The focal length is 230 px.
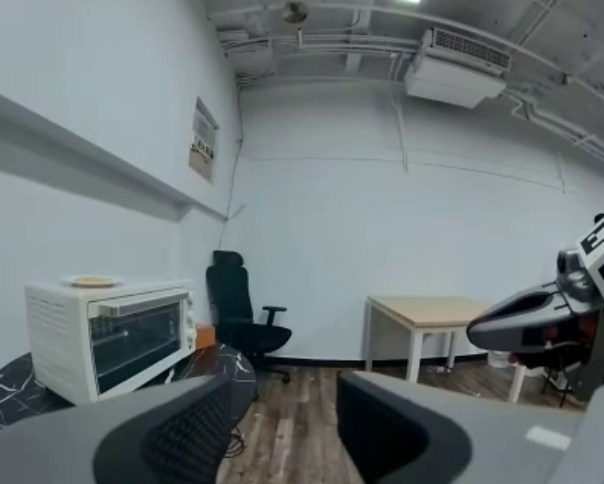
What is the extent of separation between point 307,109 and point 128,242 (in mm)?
2196

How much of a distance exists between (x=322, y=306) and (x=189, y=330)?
1653 millimetres

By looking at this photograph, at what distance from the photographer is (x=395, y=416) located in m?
0.065

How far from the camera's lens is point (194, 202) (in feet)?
4.996

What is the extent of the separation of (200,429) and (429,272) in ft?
8.237

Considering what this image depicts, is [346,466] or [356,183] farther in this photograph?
[356,183]

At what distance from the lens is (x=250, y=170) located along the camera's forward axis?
231.1 centimetres

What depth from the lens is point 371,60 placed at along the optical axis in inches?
90.18

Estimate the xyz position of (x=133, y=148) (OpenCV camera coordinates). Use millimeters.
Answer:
(-748, -437, 859)

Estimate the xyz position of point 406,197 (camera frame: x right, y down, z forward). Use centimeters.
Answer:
(106.9, -46.2, 225.8)

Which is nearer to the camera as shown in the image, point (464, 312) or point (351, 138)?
point (464, 312)

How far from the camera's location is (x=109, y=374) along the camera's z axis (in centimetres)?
34.2

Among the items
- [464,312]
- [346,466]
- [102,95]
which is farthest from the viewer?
[464,312]

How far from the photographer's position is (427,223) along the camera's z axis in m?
2.229

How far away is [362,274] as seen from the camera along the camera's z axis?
219.3 cm

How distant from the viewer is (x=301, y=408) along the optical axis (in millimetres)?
1406

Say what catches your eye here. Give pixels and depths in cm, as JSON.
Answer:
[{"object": "toaster oven", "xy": [109, 333], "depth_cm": 36.0}]

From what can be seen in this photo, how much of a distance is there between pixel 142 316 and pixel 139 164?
792 mm
